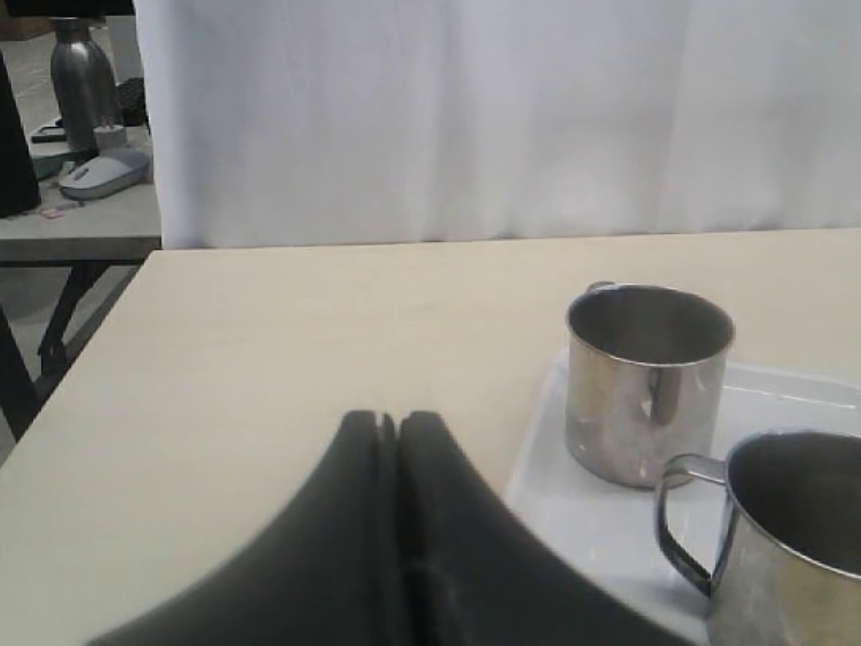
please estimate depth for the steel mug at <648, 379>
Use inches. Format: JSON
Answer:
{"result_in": 15.4}
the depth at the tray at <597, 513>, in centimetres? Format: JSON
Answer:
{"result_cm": 40.7}
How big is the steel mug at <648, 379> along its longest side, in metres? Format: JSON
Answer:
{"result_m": 0.111}
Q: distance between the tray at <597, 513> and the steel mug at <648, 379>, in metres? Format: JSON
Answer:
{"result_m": 0.076}
